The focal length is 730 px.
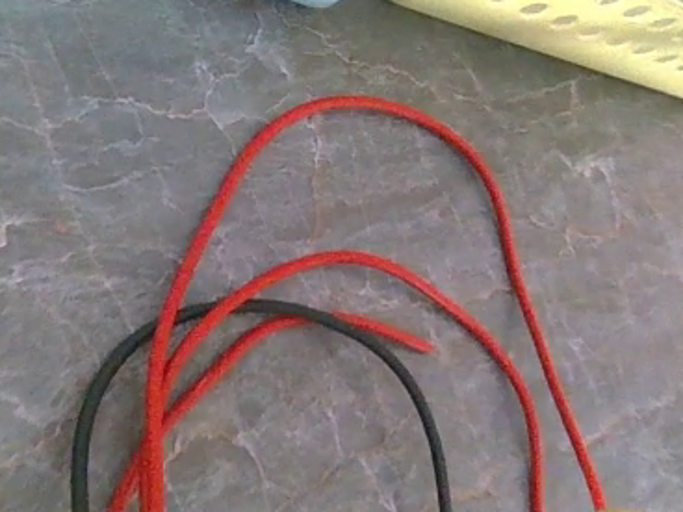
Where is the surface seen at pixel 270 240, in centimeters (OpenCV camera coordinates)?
(-1.8, -0.4, 18.3)

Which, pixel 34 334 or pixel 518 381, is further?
pixel 518 381

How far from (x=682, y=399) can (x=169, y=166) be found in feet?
0.715

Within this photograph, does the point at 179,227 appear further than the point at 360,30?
No

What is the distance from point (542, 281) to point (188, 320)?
0.427 ft

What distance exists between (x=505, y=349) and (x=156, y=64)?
0.436 ft

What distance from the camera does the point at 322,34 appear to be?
0.678 ft

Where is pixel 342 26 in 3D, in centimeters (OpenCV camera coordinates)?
(0.0, -6.6, 21.2)

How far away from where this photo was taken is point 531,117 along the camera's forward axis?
259mm

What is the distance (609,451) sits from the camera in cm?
25.1

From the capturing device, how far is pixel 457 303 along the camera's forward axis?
219 millimetres

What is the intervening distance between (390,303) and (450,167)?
0.051 metres

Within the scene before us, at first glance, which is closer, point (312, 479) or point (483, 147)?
point (312, 479)

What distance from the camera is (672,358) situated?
286mm

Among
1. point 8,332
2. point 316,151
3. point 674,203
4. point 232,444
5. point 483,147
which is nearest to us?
point 8,332

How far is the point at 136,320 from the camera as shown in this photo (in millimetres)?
157

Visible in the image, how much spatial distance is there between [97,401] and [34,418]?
1.3cm

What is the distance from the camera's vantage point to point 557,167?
263 mm

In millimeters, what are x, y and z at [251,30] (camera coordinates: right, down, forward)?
(-24, -59, 192)

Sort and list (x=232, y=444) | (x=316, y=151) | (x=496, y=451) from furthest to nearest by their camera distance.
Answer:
(x=496, y=451) > (x=316, y=151) > (x=232, y=444)

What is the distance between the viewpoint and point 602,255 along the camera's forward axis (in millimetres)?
270

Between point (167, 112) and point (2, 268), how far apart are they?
0.054 metres

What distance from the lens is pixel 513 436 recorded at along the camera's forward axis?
22.3cm
